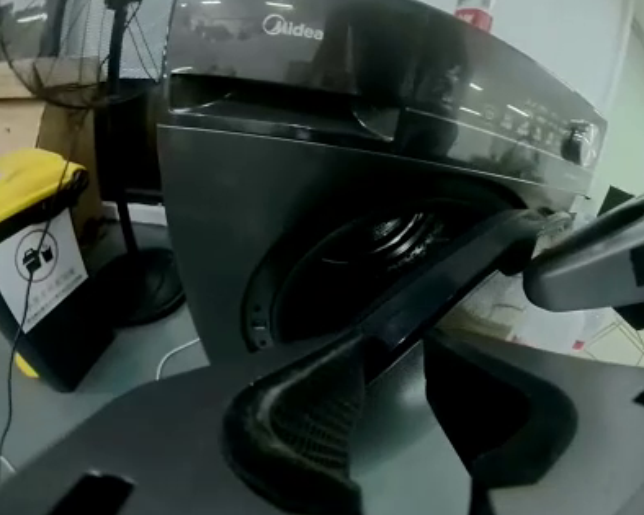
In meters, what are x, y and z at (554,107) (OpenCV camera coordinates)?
(0.266, -0.171, 0.169)

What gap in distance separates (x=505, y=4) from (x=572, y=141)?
1046 mm

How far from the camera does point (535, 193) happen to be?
23.7 cm

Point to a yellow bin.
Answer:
(8, 232)

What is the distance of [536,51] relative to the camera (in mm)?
611

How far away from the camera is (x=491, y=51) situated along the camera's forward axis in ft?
0.454

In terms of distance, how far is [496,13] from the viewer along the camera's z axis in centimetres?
53.9

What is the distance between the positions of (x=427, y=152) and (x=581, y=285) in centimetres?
17.0

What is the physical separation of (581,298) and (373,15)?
0.230 metres

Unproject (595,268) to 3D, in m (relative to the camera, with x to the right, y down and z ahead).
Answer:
(0.114, 0.012, 0.066)

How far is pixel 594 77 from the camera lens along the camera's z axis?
63.7 cm

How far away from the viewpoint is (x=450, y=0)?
0.536 m

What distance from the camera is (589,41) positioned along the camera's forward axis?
0.509 metres

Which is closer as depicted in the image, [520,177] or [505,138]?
[505,138]

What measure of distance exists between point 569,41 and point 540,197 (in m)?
1.426

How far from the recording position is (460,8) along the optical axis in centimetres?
20.4
